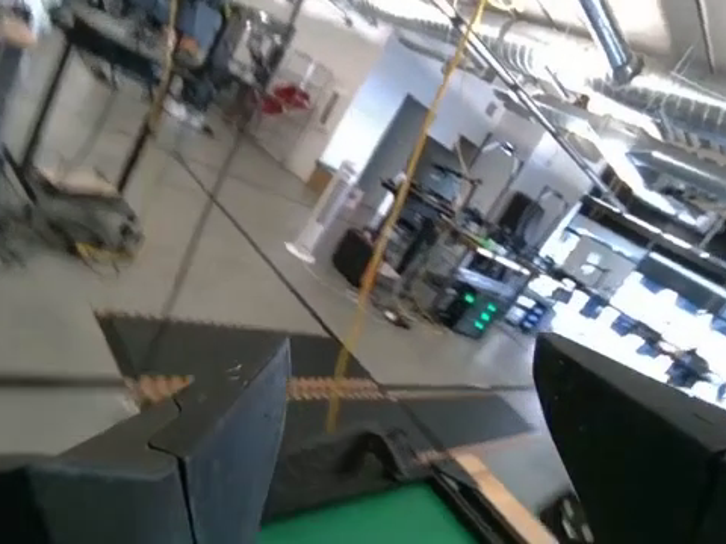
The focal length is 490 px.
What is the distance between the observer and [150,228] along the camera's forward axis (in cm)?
318.5

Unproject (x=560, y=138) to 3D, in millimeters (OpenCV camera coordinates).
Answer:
(2066, -1401, 5122)

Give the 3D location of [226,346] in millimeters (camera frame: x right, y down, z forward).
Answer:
(-682, 373, 2435)

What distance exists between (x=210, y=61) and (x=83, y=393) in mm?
1791

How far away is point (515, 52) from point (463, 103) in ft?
2.30

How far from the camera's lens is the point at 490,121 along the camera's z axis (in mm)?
5281

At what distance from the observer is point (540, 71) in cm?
486.7

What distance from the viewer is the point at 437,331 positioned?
4.65 metres

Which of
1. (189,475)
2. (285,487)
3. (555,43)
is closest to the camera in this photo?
(189,475)

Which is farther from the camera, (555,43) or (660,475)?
(555,43)

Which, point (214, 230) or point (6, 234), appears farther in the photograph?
point (214, 230)

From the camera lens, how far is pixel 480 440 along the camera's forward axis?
305.3 centimetres

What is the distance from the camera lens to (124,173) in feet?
9.44

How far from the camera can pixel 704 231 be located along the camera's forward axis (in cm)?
453.1

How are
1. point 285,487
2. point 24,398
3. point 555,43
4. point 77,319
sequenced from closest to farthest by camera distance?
point 285,487
point 24,398
point 77,319
point 555,43

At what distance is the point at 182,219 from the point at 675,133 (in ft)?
14.58

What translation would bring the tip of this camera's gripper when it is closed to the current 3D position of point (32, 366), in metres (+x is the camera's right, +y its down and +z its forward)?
(-1.125, 0.299, 1.522)

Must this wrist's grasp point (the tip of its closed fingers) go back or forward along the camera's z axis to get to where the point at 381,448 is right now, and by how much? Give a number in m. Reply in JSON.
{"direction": "forward", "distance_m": 0.508}

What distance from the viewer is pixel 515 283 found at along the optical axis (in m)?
4.90

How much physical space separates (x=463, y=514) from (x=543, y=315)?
182.76 inches

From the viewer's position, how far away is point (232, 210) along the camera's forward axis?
446.5 cm

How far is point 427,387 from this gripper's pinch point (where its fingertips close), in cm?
336.8

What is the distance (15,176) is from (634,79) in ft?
15.17

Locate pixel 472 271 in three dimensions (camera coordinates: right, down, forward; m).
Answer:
(1.086, -0.007, 4.863)

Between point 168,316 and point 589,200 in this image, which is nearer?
point 168,316

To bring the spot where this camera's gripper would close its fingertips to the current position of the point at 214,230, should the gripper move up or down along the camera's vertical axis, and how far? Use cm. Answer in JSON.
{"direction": "up", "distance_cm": 34.2}

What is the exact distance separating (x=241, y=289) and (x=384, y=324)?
1.38 metres
